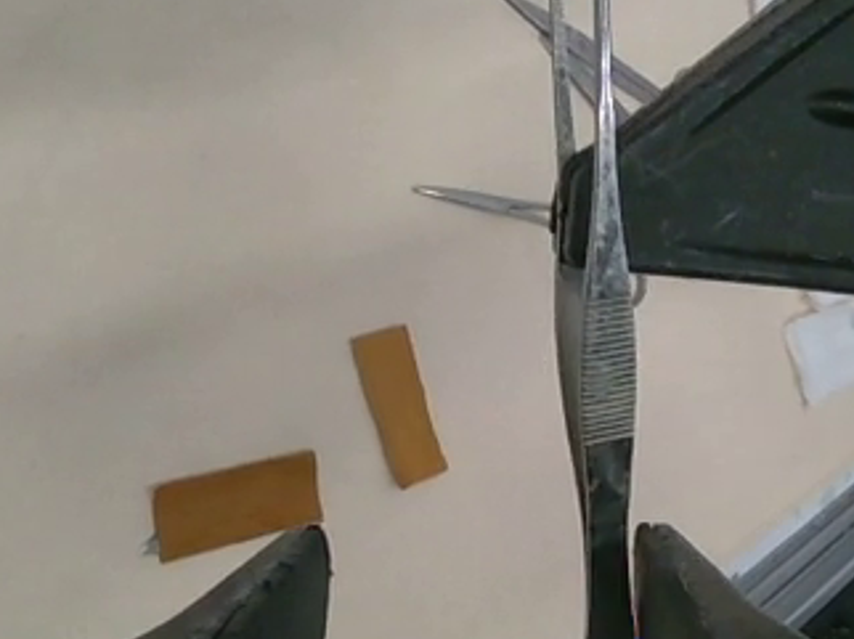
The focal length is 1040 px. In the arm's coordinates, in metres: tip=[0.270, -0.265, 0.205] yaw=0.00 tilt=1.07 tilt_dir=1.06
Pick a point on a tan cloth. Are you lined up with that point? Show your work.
Tan cloth: pixel (83, 30)
Going straight down, the gripper lands at: (482, 539)
Error right in the image ≈ 0.006 m (measured parallel to the ground, though from here the point appears left of the landing spot)
Error up in the image ≈ 0.126 m
Image right, in the arm's axes = (cos(yaw), sin(yaw)) = (cos(0.00), sin(0.00)) = (1.000, 0.000)
Image up, in the arm's axes = (-sin(yaw), cos(yaw)) = (0.000, 1.000)
Move = error right × image right + error up × image up = 0.006 × (1.000, 0.000) + 0.126 × (0.000, 1.000) = (0.006, 0.126) m
Goal = tip + move = (0.270, -0.265) + (0.006, 0.126) = (0.276, -0.139) m
Distance to move = √(0.006² + 0.126²) = 0.126 m
Lined up (within 0.02 m)? 0.126 ≥ 0.02, so no
